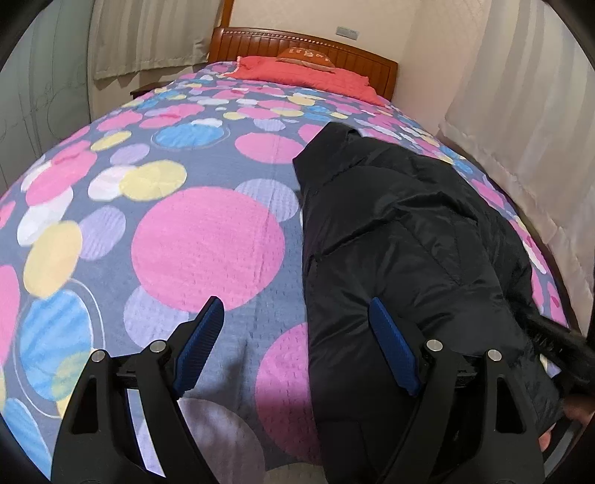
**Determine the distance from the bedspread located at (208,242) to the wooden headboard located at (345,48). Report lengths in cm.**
181.3

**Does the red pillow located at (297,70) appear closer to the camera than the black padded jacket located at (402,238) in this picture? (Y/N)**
N

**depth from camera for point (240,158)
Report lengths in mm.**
341

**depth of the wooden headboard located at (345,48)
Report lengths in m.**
1.231

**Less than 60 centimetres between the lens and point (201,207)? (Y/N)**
Y

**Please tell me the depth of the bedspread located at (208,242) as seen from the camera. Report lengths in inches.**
8.5

